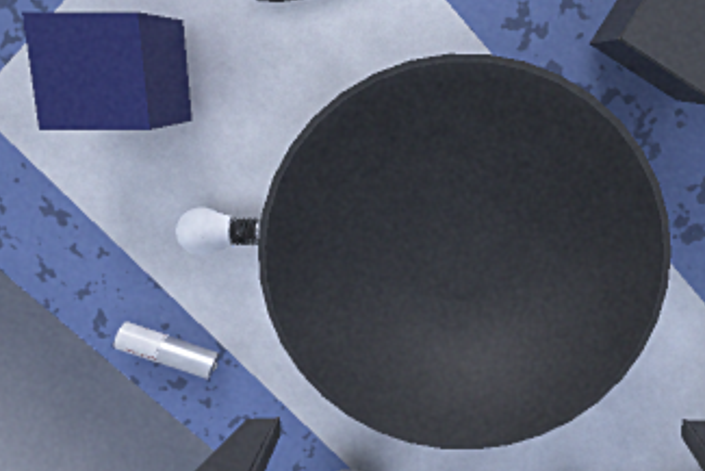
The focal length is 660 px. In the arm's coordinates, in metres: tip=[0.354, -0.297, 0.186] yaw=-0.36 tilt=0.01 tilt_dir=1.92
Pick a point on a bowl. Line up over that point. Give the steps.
Bowl: pixel (465, 250)
Where the gripper would land: (464, 246)
Error right in the picture ≈ 0.001 m
Error up in the picture ≈ -0.003 m
Picture right, in the arm's axes = (cos(yaw), sin(yaw)) = (cos(-0.36), sin(-0.36)) = (0.936, -0.352)
Picture up, in the arm's axes = (-sin(yaw), cos(yaw)) = (0.352, 0.936)
Move = error right × picture right + error up × picture up = 0.001 × (0.936, -0.352) + (-0.003) × (0.352, 0.936) = (0.000, -0.003) m
Goal = tip + move = (0.354, -0.297) + (0.000, -0.003) = (0.354, -0.300) m
Length of the move = √(0.000² + (-0.003)²) = 0.003 m
Lined up before the move (within 0.02 m)? 0.003 < 0.02, so yes
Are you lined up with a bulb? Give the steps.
Bulb: pixel (215, 231)
Where the gripper would land: (464, 246)
Error right in the picture ≈ -0.118 m
Error up in the picture ≈ 0.011 m
Picture right, in the arm's axes = (cos(yaw), sin(yaw)) = (cos(-0.36), sin(-0.36)) = (0.936, -0.352)
Picture up, in the arm's axes = (-sin(yaw), cos(yaw)) = (0.352, 0.936)
Move = error right × picture right + error up × picture up = -0.118 × (0.936, -0.352) + 0.011 × (0.352, 0.936) = (-0.107, 0.052) m
Goal = tip + move = (0.354, -0.297) + (-0.107, 0.052) = (0.247, -0.245) m
Length of the move = √((-0.107)² + 0.052²) = 0.119 m
Lined up (within 0.02 m)? 0.119 ≥ 0.02, so no
